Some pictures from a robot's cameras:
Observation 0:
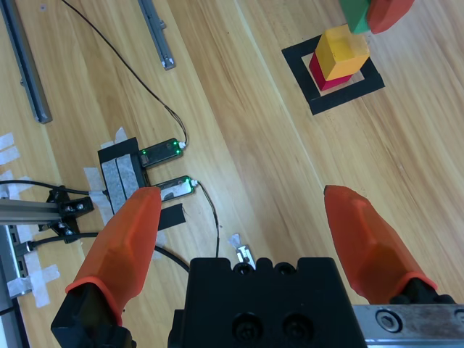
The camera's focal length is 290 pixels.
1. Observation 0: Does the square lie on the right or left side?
right
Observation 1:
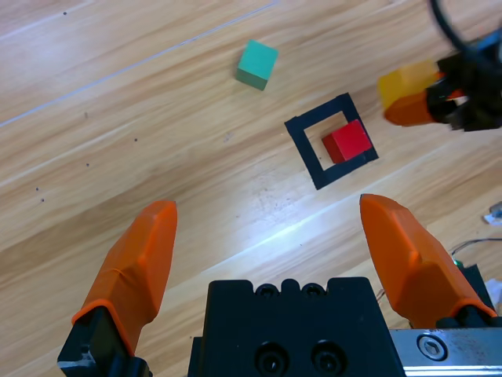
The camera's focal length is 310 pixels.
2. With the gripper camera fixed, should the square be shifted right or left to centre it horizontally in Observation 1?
left
